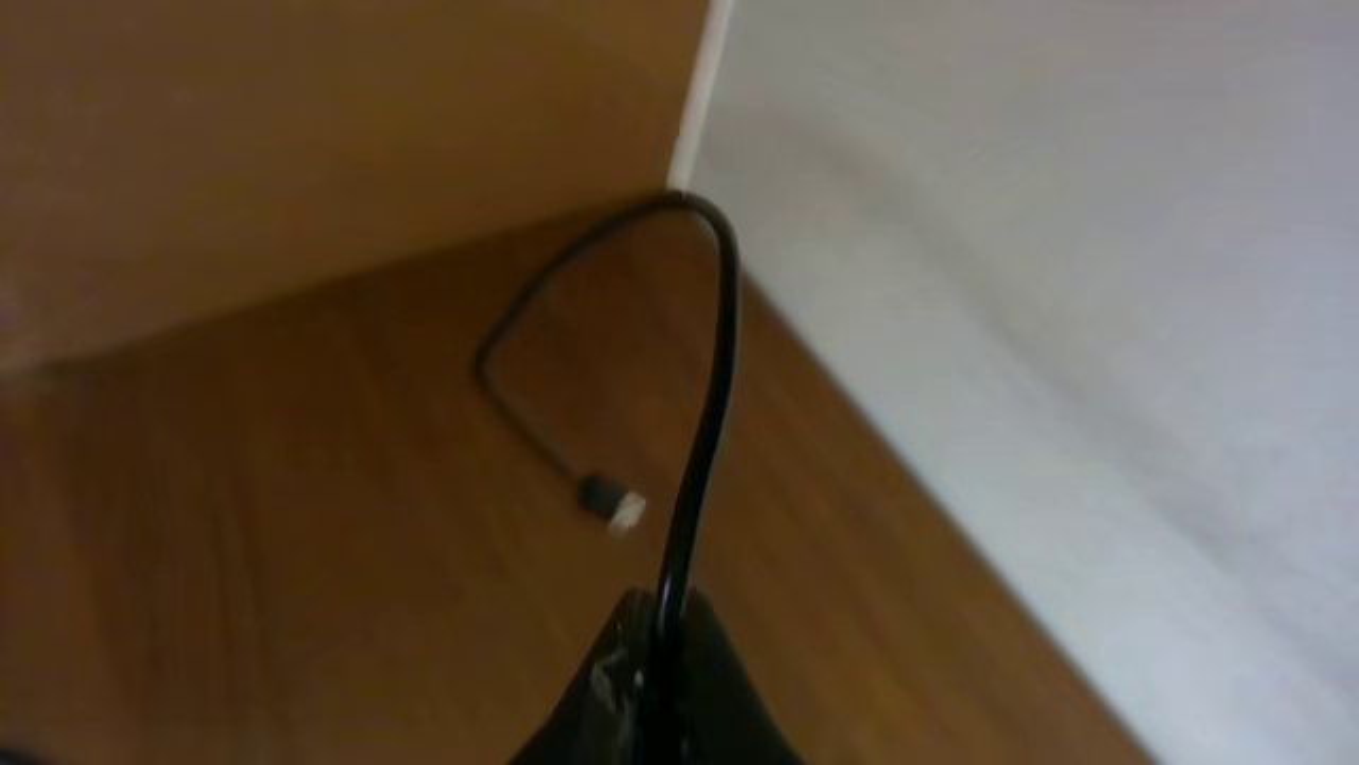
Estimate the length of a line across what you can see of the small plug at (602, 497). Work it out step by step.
True size ≈ 4.2 cm
Opposite edges: (579, 482), (638, 521)
Size in the image = √((638 − 579)² + (521 − 482)²) = 71 px
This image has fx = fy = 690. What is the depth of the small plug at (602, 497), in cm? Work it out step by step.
Depth = focal length × true size ÷ size in the image = 690 × 4.2 ÷ 71 = 40.8 cm
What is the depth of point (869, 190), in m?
0.435
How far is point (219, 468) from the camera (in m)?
0.366
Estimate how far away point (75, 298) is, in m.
0.362
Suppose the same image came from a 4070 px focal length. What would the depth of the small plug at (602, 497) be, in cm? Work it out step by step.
Depth = focal length × true size ÷ size in the image = 4070 × 4.2 ÷ 71 = 240.8 cm
